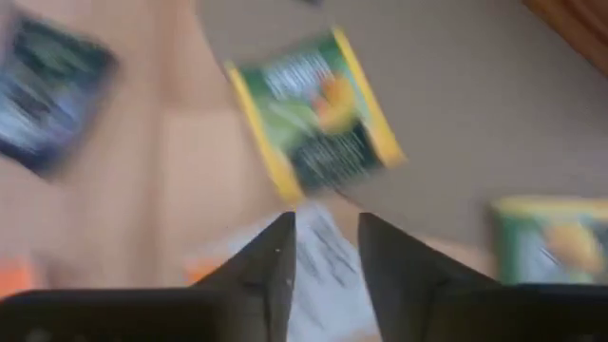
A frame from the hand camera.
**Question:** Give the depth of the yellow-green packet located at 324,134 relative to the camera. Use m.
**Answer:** Maybe 0.157 m.

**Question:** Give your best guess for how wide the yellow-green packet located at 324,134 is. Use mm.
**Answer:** I'd estimate 66 mm.

